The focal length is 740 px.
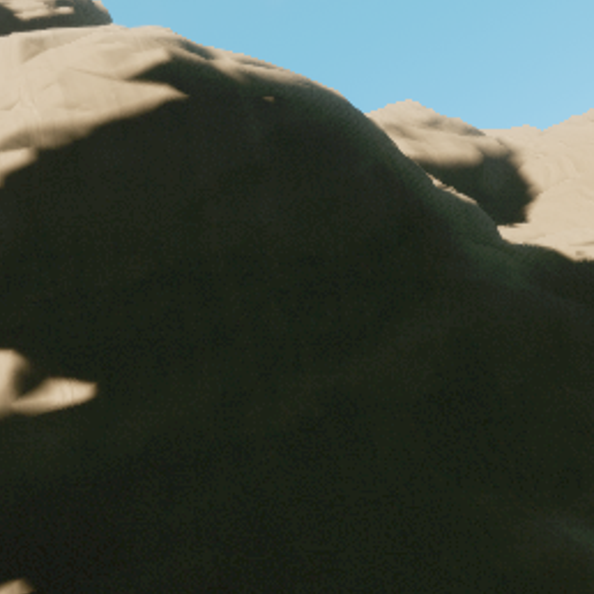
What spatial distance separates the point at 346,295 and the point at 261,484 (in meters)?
9.77

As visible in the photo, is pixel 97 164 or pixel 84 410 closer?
pixel 84 410

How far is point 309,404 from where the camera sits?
31213mm

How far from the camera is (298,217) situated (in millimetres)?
35376

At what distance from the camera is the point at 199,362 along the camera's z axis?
27253 millimetres

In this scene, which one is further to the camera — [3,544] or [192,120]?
[192,120]

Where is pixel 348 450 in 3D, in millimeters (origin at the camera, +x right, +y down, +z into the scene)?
(2069, 6080, 29760)

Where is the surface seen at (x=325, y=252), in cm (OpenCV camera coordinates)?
(141, -226, 3619)

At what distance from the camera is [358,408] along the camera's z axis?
3199 cm

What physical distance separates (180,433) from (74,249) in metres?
7.99

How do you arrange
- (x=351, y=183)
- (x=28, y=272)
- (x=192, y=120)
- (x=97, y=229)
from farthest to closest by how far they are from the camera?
(x=351, y=183)
(x=192, y=120)
(x=97, y=229)
(x=28, y=272)

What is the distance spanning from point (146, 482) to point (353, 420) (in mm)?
10010

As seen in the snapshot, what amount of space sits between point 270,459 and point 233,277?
7791 millimetres

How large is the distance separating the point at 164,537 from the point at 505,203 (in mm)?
54404

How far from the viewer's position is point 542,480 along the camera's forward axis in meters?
34.7

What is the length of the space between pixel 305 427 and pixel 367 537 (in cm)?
495

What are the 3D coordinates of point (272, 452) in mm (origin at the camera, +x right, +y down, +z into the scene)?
(-930, 5894, 28423)

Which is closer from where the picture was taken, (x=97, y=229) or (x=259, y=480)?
(x=259, y=480)

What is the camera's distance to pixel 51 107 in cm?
2874

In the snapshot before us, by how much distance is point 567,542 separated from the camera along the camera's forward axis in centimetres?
2907

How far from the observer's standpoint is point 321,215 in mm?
35838

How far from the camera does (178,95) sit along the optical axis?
103 feet

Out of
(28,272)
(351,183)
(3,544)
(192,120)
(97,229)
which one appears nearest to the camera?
(3,544)
